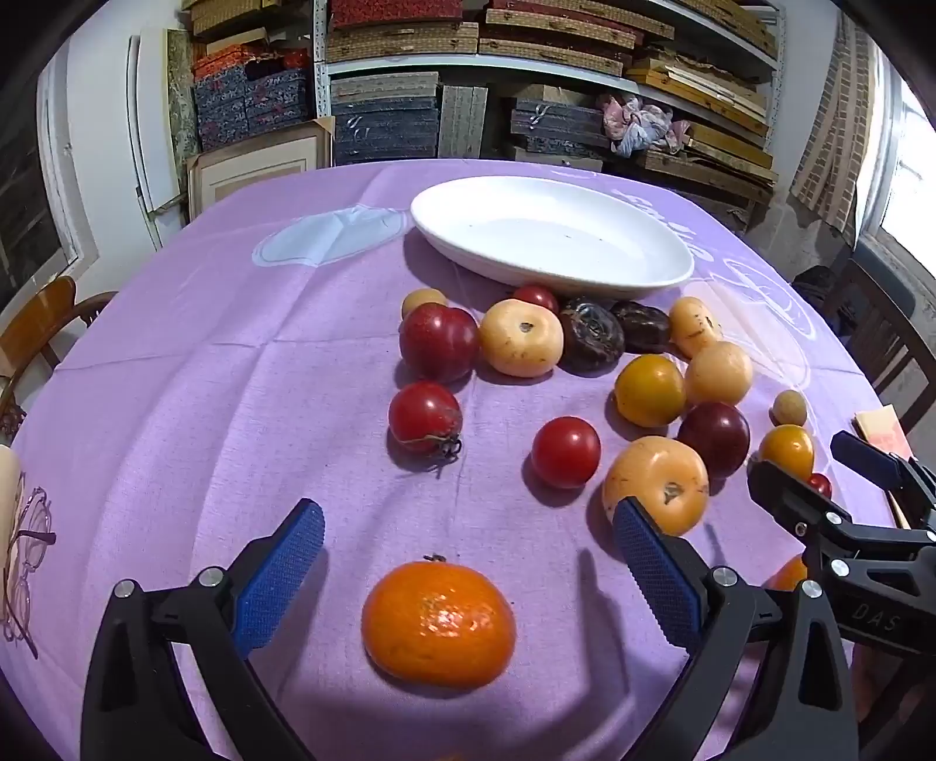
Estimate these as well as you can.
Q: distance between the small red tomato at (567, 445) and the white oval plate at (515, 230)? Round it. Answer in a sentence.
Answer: The 3D distance between the small red tomato at (567, 445) and the white oval plate at (515, 230) comes to 26 cm.
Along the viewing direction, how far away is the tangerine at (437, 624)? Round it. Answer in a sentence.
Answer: Looking through the camera, the tangerine at (437, 624) is about 8 cm away.
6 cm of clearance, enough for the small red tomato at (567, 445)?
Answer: Yes.
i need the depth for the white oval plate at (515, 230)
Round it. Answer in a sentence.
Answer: From the viewpoint of this photo, the white oval plate at (515, 230) is 32 cm away.
